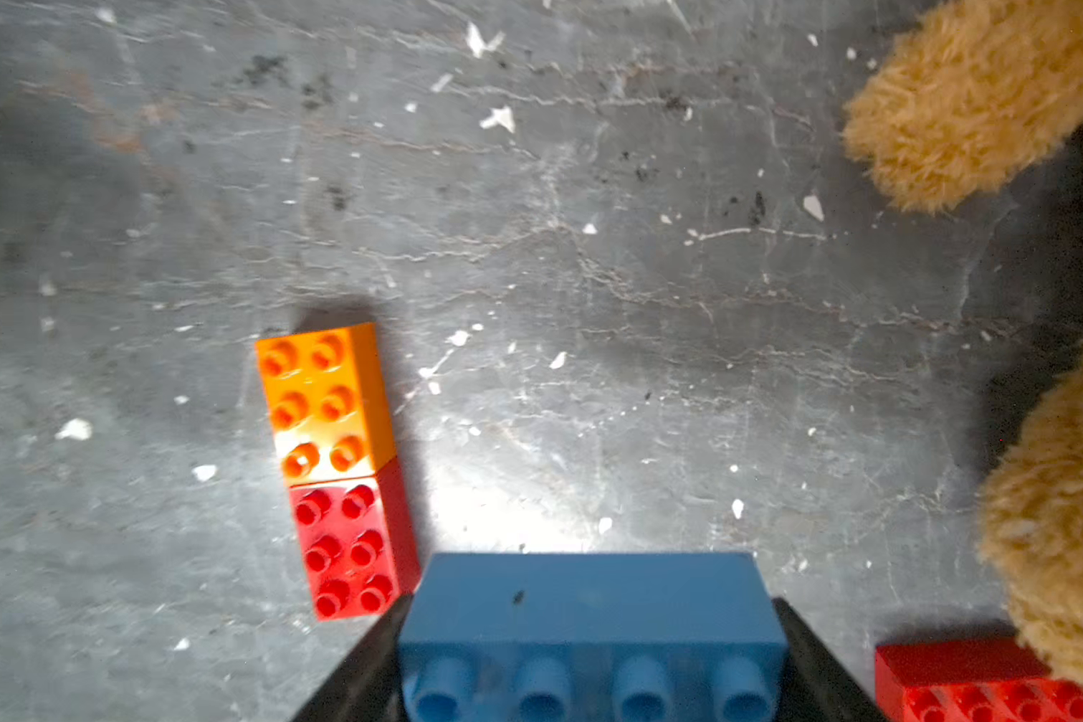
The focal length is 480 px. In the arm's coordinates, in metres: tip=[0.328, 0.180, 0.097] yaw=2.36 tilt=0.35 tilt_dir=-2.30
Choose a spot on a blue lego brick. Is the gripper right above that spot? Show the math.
Blue lego brick: at (588, 665)
Going straight down, the gripper lands at: (601, 620)
Error right in the image ≈ -0.002 m
Error up in the image ≈ 0.008 m (as if seen from straight overhead; perspective puts the point's pixel below the landing spot)
Image right, in the arm's axes = (cos(yaw), sin(yaw)) = (cos(2.36), sin(2.36)) = (-0.710, 0.704)
Image up, in the arm's axes = (-sin(yaw), cos(yaw)) = (-0.704, -0.710)
Move = error right · image right + error up · image up = -0.002 · (-0.710, 0.704) + 0.008 · (-0.704, -0.710) = (-0.004, -0.007) m
New position = tip + move = (0.328, 0.180) + (-0.004, -0.007) = (0.324, 0.173) m
Distance to move = √((-0.004)² + (-0.007)²) = 0.008 m
Lined up (within 0.02 m)? 0.008 < 0.02, so yes
